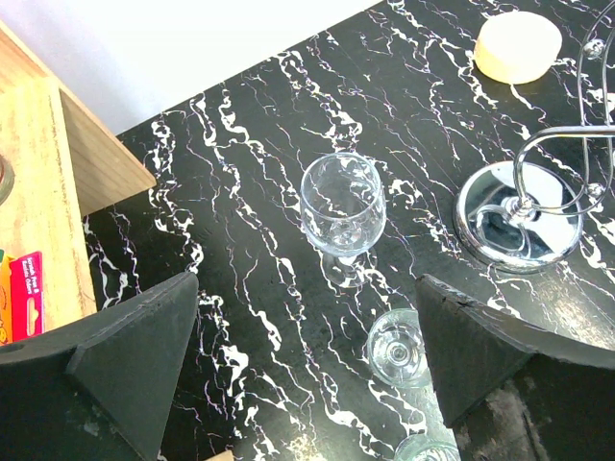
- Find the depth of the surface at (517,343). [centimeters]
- Close to 8 centimeters.
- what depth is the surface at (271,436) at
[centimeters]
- The depth is 41 centimeters.
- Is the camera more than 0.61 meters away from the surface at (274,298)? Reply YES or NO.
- NO
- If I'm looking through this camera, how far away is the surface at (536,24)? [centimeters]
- It's roughly 53 centimeters from the lens.
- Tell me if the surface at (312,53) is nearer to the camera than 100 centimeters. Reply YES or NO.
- YES
